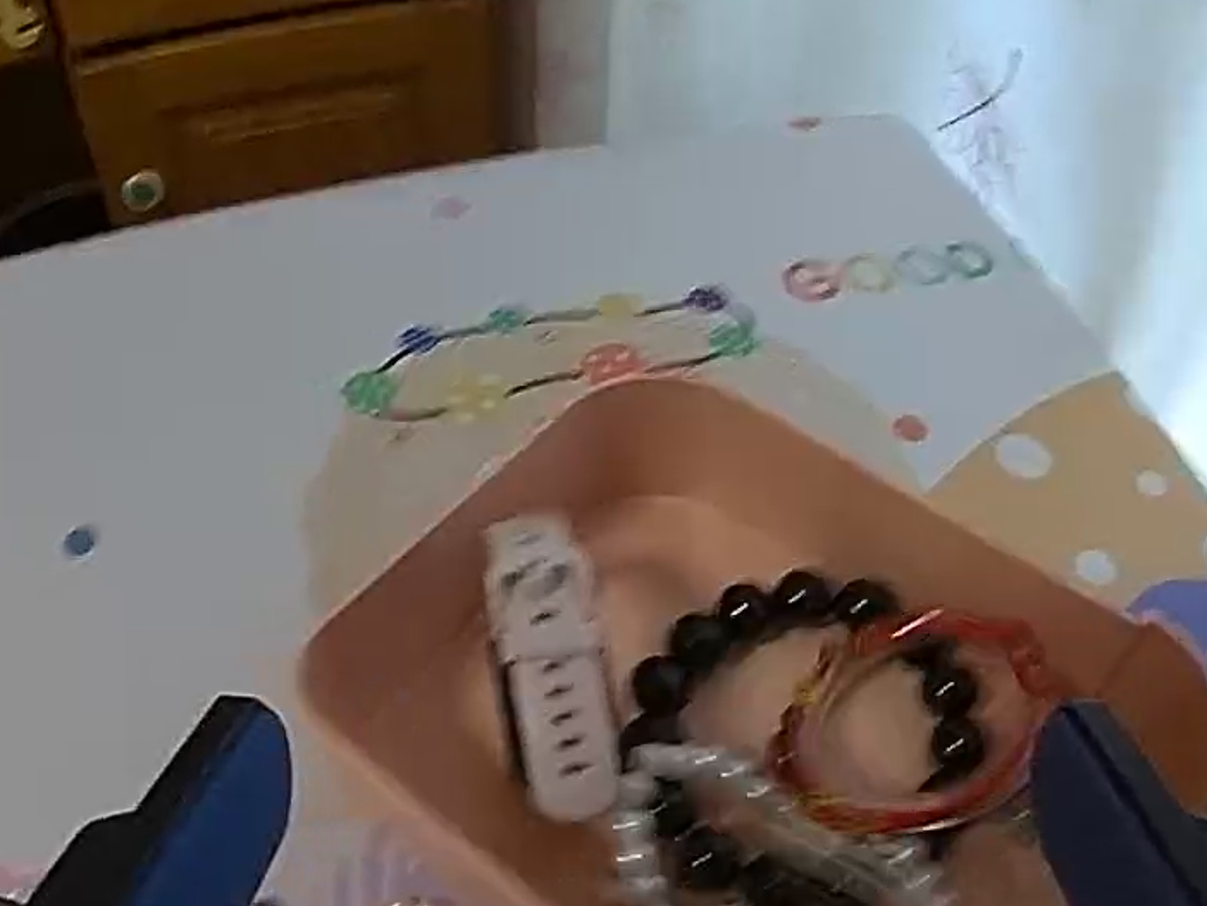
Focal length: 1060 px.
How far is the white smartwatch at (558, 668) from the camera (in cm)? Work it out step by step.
True size ≈ 2.1 cm
Opposite edges: (501, 678), (608, 661)
Size in the image = √((608 - 501)² + (678 - 661)²) = 108 px
Distance = focal length · true size / size in the image = 1060 · 2.1 / 108 = 20.6 cm
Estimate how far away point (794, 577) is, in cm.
26.2
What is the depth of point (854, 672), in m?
0.254
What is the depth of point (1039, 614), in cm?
23.4
